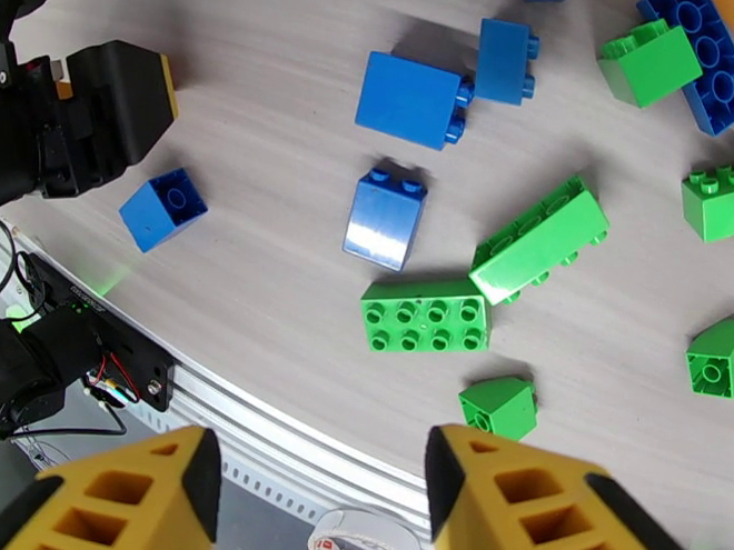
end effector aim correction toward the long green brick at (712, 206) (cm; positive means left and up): -15.3, +2.5
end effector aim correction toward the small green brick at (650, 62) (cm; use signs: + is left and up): -10.7, +7.5
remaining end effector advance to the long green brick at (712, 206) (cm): 6.8
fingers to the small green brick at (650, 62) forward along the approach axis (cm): 7.6
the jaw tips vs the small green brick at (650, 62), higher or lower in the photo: lower
